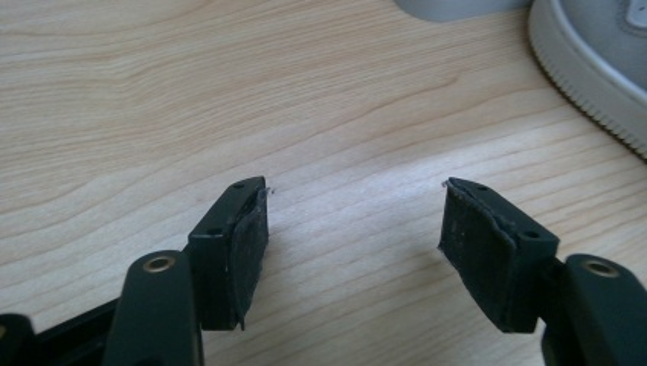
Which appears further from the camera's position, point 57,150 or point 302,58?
point 302,58

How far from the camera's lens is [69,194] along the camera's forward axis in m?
0.118

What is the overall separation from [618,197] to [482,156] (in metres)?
0.052

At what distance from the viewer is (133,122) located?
133 mm

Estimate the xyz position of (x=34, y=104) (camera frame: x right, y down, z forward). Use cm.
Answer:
(-11.9, -3.3, 13.5)

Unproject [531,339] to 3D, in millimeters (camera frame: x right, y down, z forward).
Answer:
(61, 45, 96)

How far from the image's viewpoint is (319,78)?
0.149 metres

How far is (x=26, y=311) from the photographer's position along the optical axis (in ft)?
0.326

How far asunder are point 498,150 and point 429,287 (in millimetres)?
66

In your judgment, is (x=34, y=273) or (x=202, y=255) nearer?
(x=202, y=255)

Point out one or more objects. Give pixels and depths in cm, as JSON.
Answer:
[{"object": "shoe sole", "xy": [588, 61], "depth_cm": 13.8}]

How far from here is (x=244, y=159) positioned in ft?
0.418

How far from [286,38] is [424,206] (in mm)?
104

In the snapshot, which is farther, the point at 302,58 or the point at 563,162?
the point at 302,58

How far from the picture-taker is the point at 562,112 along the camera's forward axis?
14.5 centimetres

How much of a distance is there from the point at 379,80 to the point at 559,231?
3.67 inches

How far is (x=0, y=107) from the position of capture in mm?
134

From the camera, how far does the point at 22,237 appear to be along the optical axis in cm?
11.0
